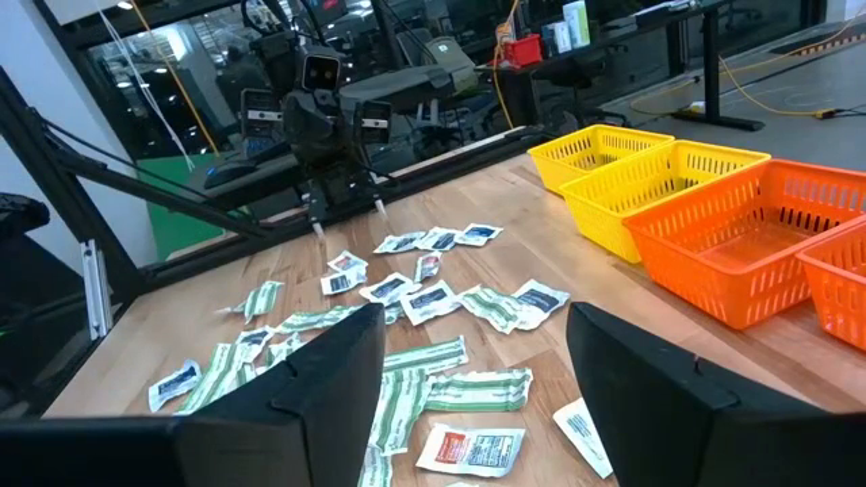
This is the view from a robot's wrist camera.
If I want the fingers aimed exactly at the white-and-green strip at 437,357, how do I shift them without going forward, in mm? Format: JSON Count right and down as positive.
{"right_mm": -15, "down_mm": 158}
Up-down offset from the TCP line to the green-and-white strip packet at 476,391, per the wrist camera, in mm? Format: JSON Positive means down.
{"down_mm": 154}
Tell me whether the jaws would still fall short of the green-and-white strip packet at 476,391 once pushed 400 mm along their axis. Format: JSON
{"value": false}
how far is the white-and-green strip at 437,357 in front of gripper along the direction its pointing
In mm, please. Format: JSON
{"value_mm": 208}
